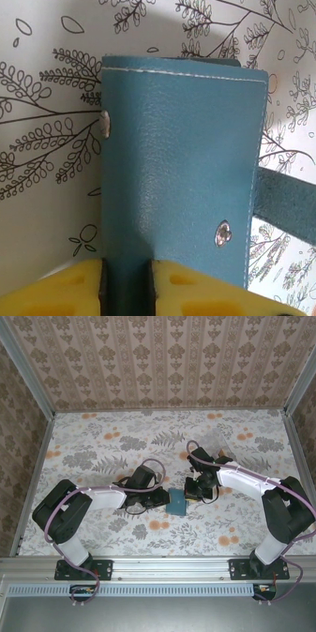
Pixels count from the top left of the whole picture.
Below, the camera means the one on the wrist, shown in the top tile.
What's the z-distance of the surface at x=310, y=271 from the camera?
roughly 25.6 cm
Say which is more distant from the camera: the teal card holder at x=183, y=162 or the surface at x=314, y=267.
the surface at x=314, y=267
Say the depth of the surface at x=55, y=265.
roughly 10.0 cm
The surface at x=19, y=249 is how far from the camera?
roughly 9.1 cm
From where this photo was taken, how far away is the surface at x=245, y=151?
roughly 12.3 cm
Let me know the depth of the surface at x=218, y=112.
roughly 10.3 cm
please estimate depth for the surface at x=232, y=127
roughly 11.2 cm
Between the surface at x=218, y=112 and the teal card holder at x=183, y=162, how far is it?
roughly 1.9 cm
